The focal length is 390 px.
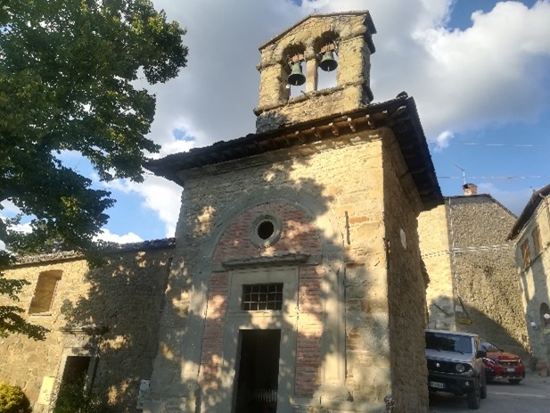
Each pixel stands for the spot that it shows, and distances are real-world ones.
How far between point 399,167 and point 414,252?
2246 mm

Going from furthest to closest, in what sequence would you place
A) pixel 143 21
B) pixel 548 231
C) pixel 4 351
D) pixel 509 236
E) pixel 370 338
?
pixel 509 236 → pixel 548 231 → pixel 4 351 → pixel 143 21 → pixel 370 338

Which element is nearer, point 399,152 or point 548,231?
point 399,152

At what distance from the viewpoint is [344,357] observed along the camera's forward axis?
594 cm

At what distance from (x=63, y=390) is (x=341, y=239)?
8559 millimetres

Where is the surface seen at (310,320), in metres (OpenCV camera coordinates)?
(0.59, 1.88, 6.41)

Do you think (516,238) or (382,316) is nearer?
(382,316)

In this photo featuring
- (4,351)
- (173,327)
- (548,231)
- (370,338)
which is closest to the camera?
(370,338)

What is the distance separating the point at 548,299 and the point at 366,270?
15.2 m

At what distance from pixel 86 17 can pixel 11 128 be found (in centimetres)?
330

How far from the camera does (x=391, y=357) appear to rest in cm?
576

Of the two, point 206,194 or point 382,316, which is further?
point 206,194

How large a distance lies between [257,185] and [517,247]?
19.3 meters

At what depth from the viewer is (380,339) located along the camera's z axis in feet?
19.1

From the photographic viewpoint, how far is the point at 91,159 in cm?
904

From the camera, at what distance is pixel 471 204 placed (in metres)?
24.4

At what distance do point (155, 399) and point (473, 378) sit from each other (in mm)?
7070

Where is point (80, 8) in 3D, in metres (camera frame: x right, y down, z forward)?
(-4.05, -4.13, 8.11)

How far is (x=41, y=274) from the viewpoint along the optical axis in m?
13.3

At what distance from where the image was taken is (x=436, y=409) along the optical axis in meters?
9.07

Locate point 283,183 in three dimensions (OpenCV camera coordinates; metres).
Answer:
(0.16, -0.46, 7.71)

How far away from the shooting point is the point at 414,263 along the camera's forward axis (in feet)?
28.7

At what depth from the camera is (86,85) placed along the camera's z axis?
8.09m
